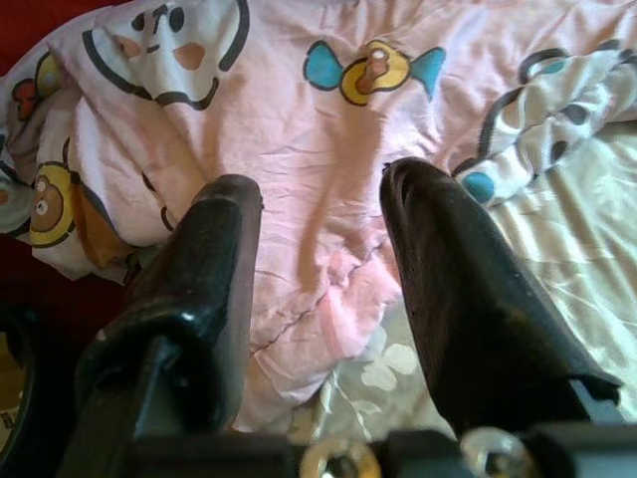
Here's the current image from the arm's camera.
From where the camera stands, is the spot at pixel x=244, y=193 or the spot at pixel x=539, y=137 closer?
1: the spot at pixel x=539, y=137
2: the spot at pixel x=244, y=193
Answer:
2
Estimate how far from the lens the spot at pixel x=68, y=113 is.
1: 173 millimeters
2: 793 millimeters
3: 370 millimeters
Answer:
3
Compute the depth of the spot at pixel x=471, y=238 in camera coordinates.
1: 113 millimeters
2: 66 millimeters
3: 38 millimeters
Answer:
2
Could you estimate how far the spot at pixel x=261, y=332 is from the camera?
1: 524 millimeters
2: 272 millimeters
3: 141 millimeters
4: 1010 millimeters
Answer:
2
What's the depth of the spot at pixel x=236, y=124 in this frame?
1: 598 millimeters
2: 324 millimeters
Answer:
2
